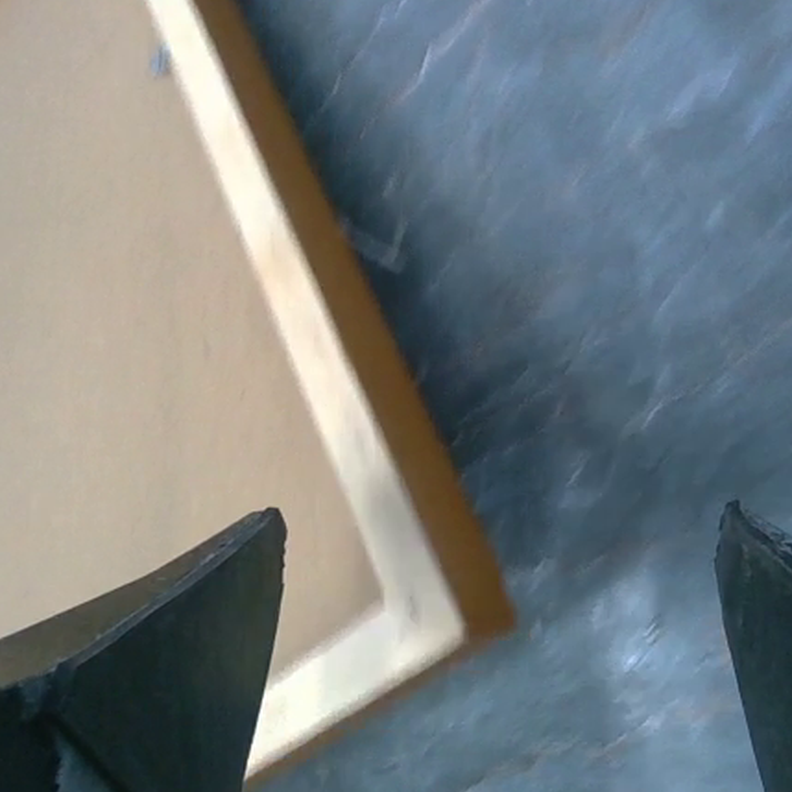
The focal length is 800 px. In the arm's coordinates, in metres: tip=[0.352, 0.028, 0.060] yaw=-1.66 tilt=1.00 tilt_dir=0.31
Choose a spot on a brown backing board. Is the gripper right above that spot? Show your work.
Brown backing board: pixel (71, 379)
Spot straight below the gripper: (616, 505)
Offset right in the image ≈ -0.205 m
Offset up in the image ≈ 0.038 m
Image right, in the arm's axes = (cos(yaw), sin(yaw)) = (cos(-1.66), sin(-1.66)) = (-0.089, -0.996)
Image up, in the arm's axes = (-sin(yaw), cos(yaw)) = (0.996, -0.089)
Move = offset right · image right + offset up · image up = -0.205 · (-0.089, -0.996) + 0.038 · (0.996, -0.089) = (0.056, 0.201) m
Goal = tip + move = (0.352, 0.028) + (0.056, 0.201) = (0.408, 0.229) m
Length of the move = √(0.056² + 0.201²) = 0.209 m
Lined up (within 0.02 m)? 0.209 ≥ 0.02, so no
